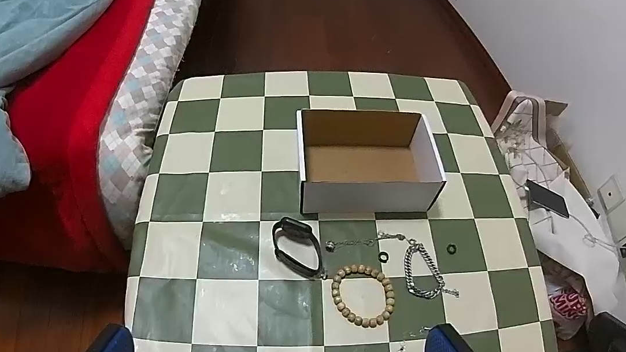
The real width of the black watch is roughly 58 millimetres.
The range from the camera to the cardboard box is 511 millimetres.
